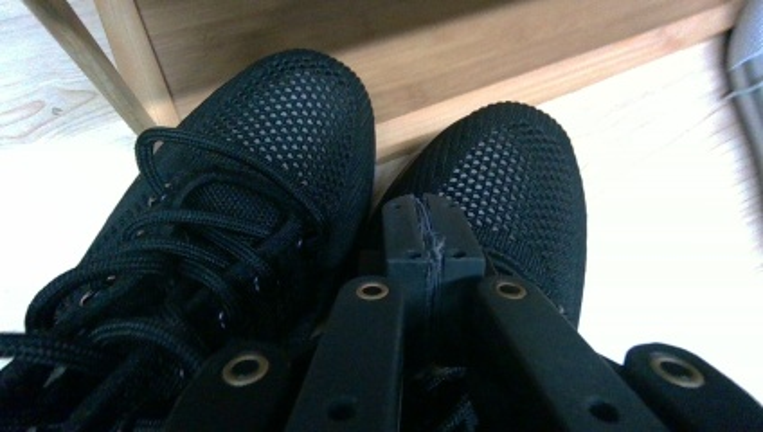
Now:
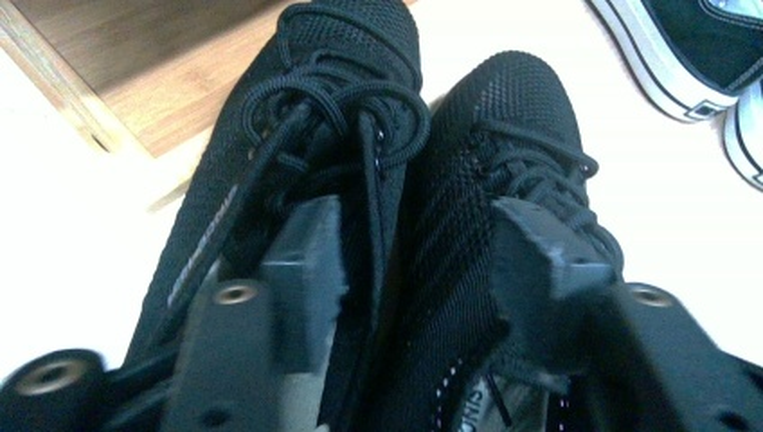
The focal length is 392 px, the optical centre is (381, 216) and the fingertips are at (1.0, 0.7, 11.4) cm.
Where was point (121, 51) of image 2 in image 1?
[210, 57]
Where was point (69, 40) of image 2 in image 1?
[167, 35]
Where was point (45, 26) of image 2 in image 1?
[151, 16]
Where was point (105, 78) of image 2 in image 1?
[186, 82]
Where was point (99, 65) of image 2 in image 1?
[186, 67]
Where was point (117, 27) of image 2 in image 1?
[216, 31]
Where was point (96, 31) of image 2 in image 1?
[193, 31]
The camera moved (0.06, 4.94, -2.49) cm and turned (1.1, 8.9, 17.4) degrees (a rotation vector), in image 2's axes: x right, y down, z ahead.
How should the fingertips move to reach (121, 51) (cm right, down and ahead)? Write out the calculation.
In image 1: (210, 57)
Lens distortion: small
With the camera's turn undone = (210, 57) rotated by (-1.1, -8.9, -17.4) degrees = (90, 124)
Shift in y = 124 - 51 = 73 px
Pixels from centre = 124 - 216 = -92 px
Depth = (focal length * move down - pixels from centre * move ahead) / shift = (392 * 4.94 - (-92) * (-2.49)) / 73 = (1936.48 - 229.08) / 73 = 1707.4 / 73 = 23.4 cm
Right of the camera ~ -15.7 cm
Down from the camera ~ -10.0 cm
From the fingertips = (right, down, depth) - fingertips = (-15.7, -10.0, 23.4) - (1.0, 0.7, 11.4) = (-16.7, -10.7, 12.0) cm
Would closing now pinch that exact spot? no
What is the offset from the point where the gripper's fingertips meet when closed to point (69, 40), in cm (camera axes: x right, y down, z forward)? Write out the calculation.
In image 1: (167, 35)
Lens distortion: small
With the camera's turn undone = (167, 35) rotated by (-1.1, -8.9, -17.4) degrees = (32, 113)
Shift in y = 113 - 40 = 73 px
Pixels from centre = 113 - 216 = -103 px
Depth = (focal length * move down - pixels from centre * move ahead) / shift = (392 * 4.94 - (-103) * (-2.49)) / 73 = (1936.48 - 256.47) / 73 = 1680.01 / 73 = 23.0 cm
Right of the camera ~ -18.5 cm
Down from the camera ~ -10.4 cm
From the fingertips = (right, down, depth) - fingertips = (-18.5, -10.4, 23.0) - (1.0, 0.7, 11.4) = (-19.5, -11.1, 11.6) cm
Would closing now pinch that exact spot? no
